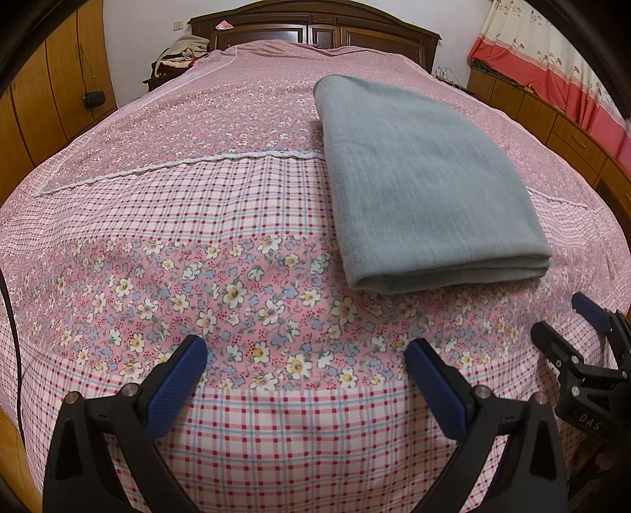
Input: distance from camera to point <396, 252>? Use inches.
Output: 3.8 inches
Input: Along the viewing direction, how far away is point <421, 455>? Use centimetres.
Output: 8.0 centimetres
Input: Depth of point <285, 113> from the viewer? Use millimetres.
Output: 236 millimetres
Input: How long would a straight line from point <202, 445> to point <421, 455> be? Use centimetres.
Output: 10.4 centimetres
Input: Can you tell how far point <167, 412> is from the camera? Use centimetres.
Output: 6.7 centimetres
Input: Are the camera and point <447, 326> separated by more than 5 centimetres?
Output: yes
